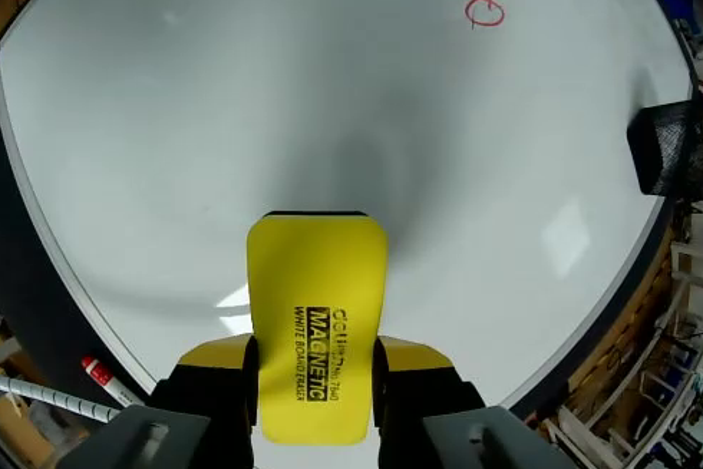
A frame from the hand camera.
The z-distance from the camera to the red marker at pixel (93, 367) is 16.7 cm.
